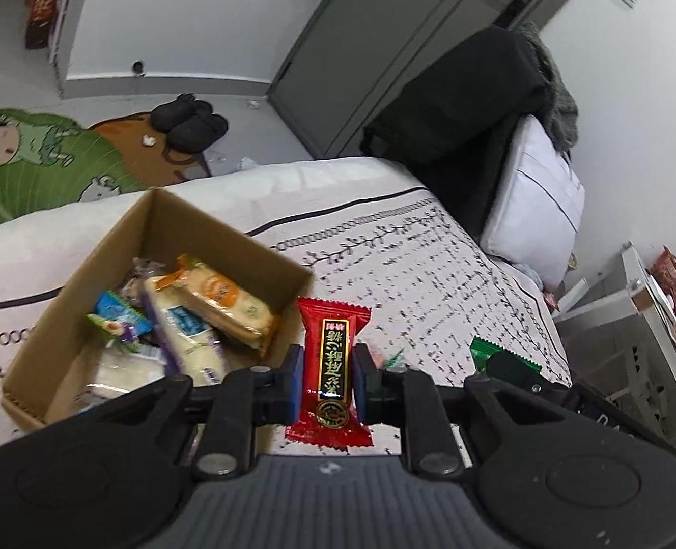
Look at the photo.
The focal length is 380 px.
Operator: How much more depth does point 502,204 have than point 334,335? I need it in cm. No need to be exact. Just the number.
Robot: 47
Operator: Check: point 95,373 nearer than 9.3 cm to camera? Yes or no?
Robot: No.
Operator: From the viewpoint of this shot, is point 493,312 under 84 cm away? Yes or no?
Robot: Yes.
Operator: Which sits in front relative to the camera, point 84,99 or point 405,191?
Robot: point 405,191
Operator: Please estimate how far point 84,99 lies from point 334,335. I need it in cm. No need to be exact. Just the number.
Robot: 126
